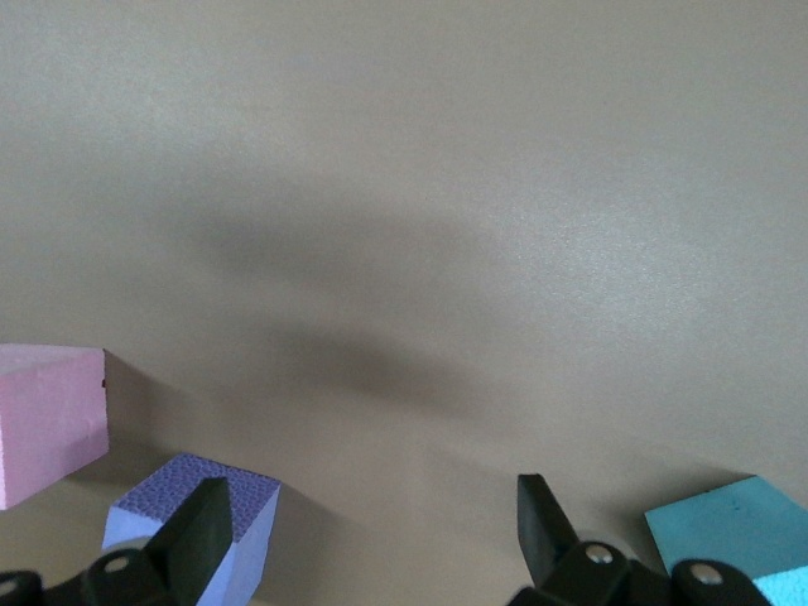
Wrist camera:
On which side of the purple block at (54, 434), left or right as the camera sees it, should a brace go so it doesn't tip when the gripper pulls it sideways?
Right
If the camera wanted to lean toward the purple block at (54, 434), which way would it lean, right or left?
Left
